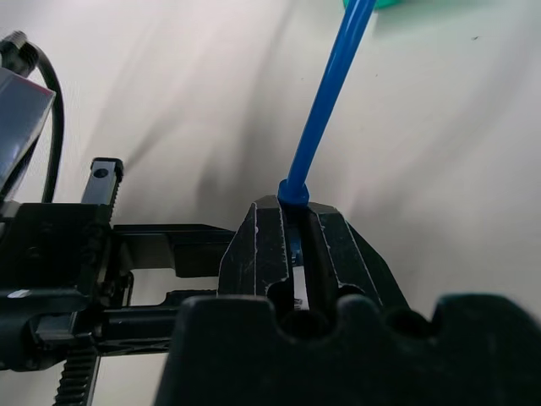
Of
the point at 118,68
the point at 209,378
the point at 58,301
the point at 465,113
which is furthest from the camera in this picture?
the point at 118,68

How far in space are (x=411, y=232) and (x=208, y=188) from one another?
0.099 meters

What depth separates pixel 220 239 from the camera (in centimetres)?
13.7

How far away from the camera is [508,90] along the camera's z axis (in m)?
0.123

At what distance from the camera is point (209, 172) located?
0.579ft

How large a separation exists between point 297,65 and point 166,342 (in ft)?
0.469

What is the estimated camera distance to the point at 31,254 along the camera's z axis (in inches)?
3.91

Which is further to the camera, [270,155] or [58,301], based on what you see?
[270,155]

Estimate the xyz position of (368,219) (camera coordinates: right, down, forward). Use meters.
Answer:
(0.040, 0.007, 0.130)

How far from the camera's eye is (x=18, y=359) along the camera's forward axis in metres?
0.093

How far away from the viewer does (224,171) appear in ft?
0.566

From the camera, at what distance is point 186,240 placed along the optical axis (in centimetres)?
13.4

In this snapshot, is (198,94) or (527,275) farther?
(198,94)

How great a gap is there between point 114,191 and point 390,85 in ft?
0.417

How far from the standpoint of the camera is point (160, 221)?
0.586ft

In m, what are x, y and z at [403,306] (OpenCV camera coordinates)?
(0.026, 0.020, 0.064)

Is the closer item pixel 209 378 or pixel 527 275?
pixel 209 378

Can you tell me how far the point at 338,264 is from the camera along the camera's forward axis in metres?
0.070

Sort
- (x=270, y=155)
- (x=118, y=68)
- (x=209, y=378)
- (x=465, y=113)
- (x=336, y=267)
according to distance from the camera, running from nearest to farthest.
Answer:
(x=209, y=378) → (x=336, y=267) → (x=465, y=113) → (x=270, y=155) → (x=118, y=68)

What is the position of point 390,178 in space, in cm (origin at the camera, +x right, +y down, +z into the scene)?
(5.0, -0.9, 13.2)

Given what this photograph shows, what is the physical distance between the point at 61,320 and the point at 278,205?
72mm

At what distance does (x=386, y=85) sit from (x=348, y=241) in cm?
9.5

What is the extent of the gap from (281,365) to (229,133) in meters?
0.147
